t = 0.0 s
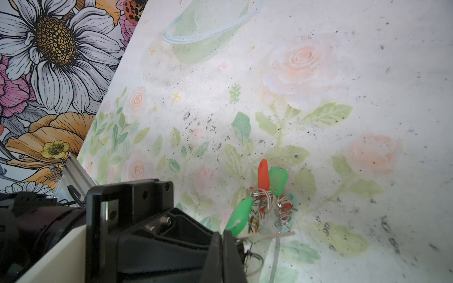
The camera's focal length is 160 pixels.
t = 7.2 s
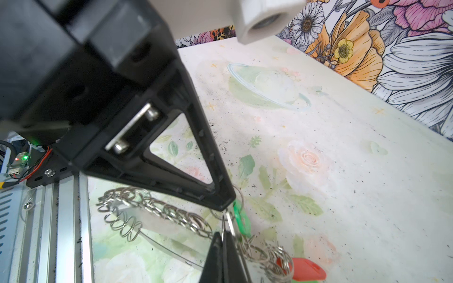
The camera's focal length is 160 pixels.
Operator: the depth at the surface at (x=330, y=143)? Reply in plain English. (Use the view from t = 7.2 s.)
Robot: The surface at (x=330, y=143) is at a depth of 0.341 m.
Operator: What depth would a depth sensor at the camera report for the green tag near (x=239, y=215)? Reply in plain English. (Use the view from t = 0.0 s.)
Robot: The green tag near (x=239, y=215) lies at roughly 0.125 m from the camera.
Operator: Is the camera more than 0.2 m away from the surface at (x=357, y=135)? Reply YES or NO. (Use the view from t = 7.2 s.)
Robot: YES
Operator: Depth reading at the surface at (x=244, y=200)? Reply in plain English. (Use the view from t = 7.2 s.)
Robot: The photo places the surface at (x=244, y=200) at a depth of 0.264 m.
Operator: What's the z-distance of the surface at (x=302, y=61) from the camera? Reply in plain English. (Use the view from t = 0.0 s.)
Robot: Relative to the camera, the surface at (x=302, y=61) sits at a depth of 0.234 m.
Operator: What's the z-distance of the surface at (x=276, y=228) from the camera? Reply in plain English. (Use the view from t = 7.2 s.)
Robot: The photo places the surface at (x=276, y=228) at a depth of 0.243 m.
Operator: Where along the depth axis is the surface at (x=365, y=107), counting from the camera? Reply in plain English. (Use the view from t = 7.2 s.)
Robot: Along the camera's viewing axis, the surface at (x=365, y=107) is 0.414 m out.
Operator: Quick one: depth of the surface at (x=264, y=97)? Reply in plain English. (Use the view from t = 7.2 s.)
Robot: The photo places the surface at (x=264, y=97) at a depth of 0.423 m.
